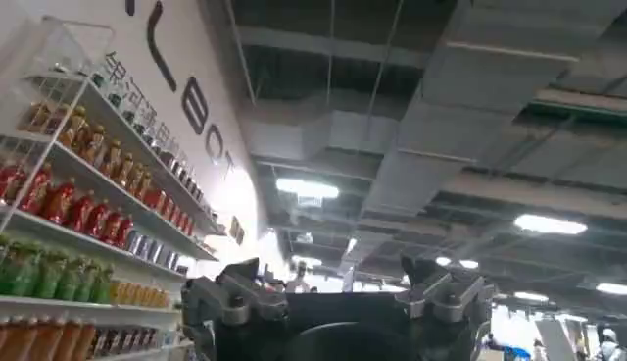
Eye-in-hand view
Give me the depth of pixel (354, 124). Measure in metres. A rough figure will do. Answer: Depth: 4.8 metres.
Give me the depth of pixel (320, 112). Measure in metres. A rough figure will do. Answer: Depth: 4.8 metres.
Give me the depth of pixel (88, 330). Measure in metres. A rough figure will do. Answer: Depth: 1.8 metres.
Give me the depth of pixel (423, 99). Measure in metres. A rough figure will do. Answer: Depth: 3.4 metres.
